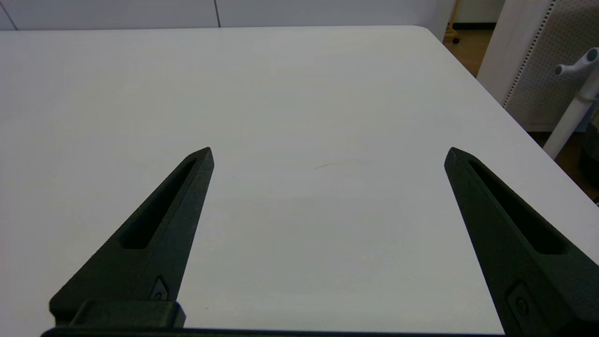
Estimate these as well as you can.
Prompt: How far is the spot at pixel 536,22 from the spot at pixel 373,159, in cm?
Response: Roughly 113.2 cm.

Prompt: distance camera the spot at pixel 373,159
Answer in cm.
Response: That's 34.3 cm.

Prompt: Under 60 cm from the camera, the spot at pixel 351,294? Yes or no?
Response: Yes.

